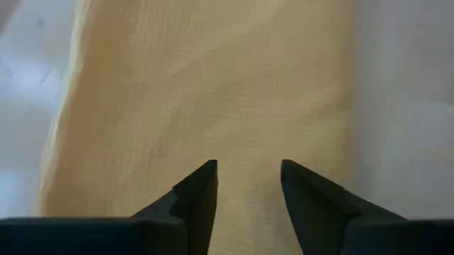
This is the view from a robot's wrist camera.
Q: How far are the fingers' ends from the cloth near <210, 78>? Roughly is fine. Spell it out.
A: seventy-two millimetres
